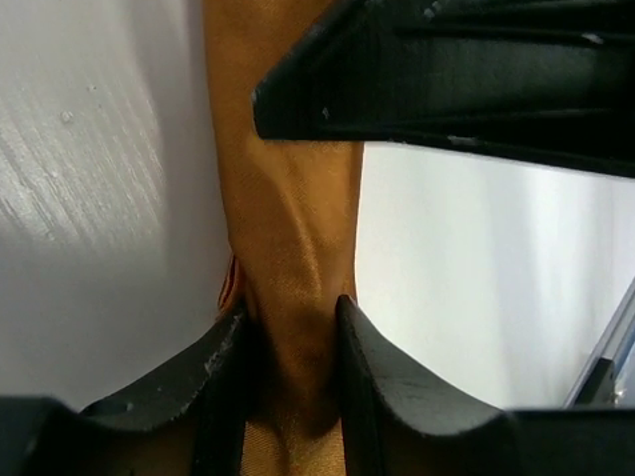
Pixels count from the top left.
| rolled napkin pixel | (278, 183) |
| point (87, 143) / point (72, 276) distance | 3.0 centimeters |
